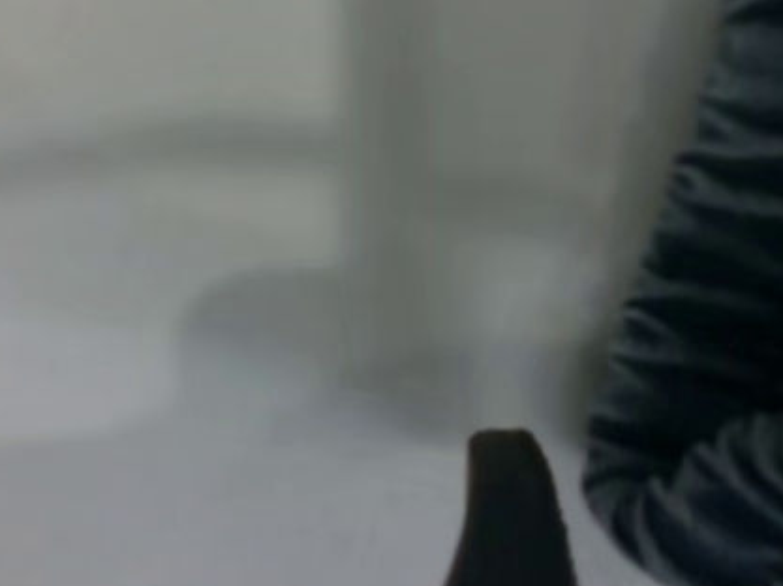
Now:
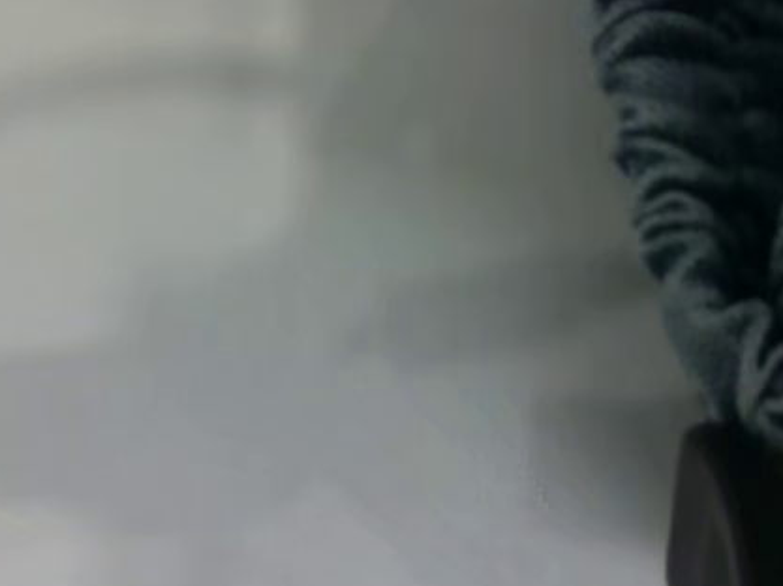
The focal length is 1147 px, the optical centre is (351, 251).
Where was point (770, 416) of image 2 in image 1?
moved
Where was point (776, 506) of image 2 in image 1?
on the gripper
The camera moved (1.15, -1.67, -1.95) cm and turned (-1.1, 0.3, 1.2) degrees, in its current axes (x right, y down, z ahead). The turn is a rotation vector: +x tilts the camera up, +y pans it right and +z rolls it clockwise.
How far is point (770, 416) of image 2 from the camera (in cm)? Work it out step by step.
Same point in image 1: it moved, so can't triangulate
Depth by eye ≈ 11.4 cm
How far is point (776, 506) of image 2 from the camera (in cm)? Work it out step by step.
Same point in image 1: it moves with the camera, so can't triangulate
Depth by eye ≈ 10.8 cm
